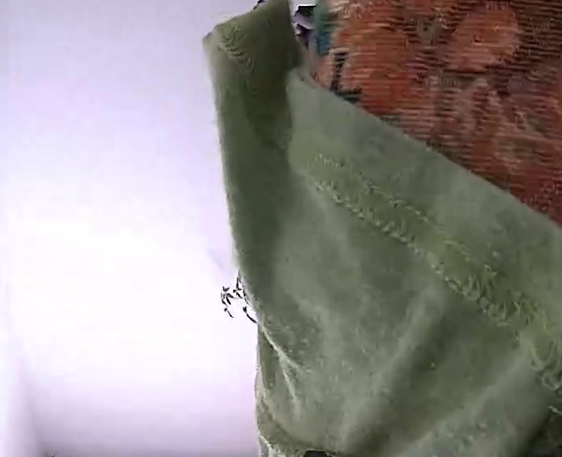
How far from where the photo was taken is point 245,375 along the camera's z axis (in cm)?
291.1

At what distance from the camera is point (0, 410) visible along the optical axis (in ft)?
9.168

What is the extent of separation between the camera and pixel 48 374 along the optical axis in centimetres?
306.5

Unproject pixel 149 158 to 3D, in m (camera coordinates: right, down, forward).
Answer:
(-0.709, -0.386, 2.759)

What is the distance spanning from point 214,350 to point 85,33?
6.350 ft

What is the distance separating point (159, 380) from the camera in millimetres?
2979

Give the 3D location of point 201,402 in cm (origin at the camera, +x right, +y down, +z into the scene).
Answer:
(-49.6, 98.8, 297.4)

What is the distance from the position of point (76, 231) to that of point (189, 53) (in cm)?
113.2

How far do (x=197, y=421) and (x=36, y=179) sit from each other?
172.0 cm

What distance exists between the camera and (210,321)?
9.443ft

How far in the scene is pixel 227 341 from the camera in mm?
2890

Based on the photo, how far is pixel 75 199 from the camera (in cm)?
283.9

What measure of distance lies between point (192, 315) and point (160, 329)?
0.215m

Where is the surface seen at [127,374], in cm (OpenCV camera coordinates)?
(-94.8, 81.6, 299.8)

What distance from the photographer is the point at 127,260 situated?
287.2 cm

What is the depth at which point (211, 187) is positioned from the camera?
274.9 centimetres
